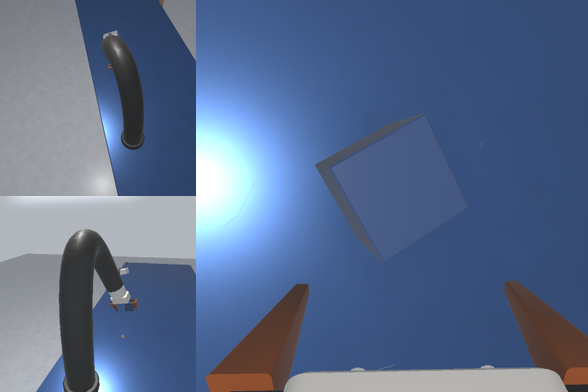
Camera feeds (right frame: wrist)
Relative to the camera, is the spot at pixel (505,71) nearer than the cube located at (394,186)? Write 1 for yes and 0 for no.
0
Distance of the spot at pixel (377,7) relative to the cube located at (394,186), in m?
About 0.084 m
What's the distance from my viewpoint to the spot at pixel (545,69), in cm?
About 18.0 cm
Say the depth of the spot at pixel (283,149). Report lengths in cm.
About 14.1 cm
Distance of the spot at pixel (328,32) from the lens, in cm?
About 14.2 cm
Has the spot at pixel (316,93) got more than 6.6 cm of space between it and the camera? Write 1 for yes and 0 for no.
1
